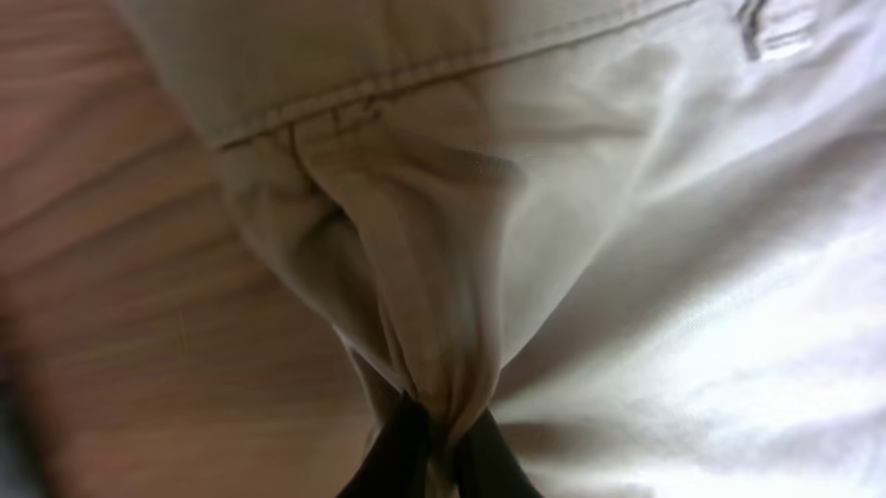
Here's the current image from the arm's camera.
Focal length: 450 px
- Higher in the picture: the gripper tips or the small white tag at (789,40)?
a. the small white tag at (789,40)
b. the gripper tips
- a. the small white tag at (789,40)
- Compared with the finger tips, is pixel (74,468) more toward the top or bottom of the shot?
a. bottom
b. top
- a. bottom
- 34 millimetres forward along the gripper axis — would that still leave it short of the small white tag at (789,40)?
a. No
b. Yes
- b. Yes
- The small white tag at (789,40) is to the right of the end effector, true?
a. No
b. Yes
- b. Yes
